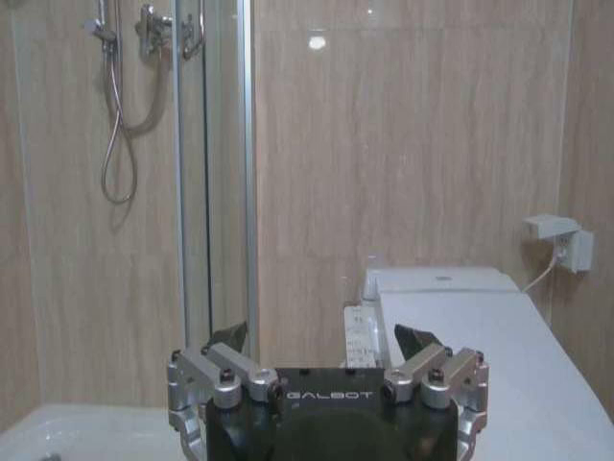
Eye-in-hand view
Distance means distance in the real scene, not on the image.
[INFO] the spot at pixel <546, 194> ↔ the spot at pixel <308, 103> distance: 30.4 inches
[INFO] the spot at pixel <484, 105> range from camera: 37.5 inches
[INFO] depth reading for the spot at pixel <298, 248>: 39.1 inches
[INFO] the spot at pixel <134, 27> depth estimate: 39.8 inches
